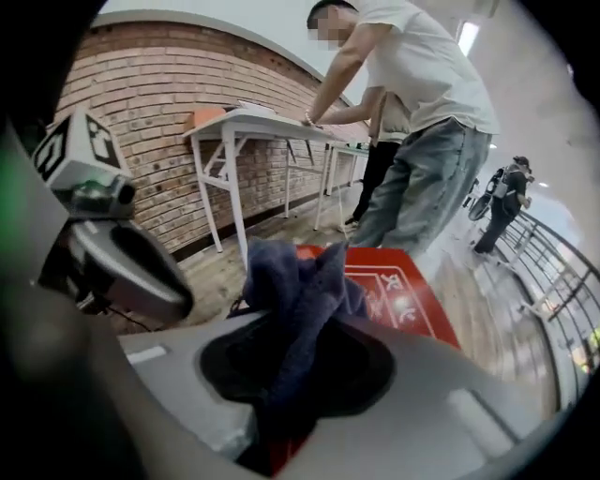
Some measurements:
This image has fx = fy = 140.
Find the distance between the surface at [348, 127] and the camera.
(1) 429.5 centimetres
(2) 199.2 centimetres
(2) 199.2 centimetres
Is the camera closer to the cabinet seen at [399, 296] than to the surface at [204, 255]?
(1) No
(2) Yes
(2) Yes
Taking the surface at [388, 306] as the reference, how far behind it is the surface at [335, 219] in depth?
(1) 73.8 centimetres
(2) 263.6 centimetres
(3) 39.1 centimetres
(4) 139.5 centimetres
(4) 139.5 centimetres
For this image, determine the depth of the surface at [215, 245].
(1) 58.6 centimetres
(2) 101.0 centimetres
(2) 101.0 centimetres
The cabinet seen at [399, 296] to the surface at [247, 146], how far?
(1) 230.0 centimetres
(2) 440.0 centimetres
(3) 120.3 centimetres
(3) 120.3 centimetres
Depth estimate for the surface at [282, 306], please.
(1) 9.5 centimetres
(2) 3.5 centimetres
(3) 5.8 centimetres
(1) 9.5 centimetres
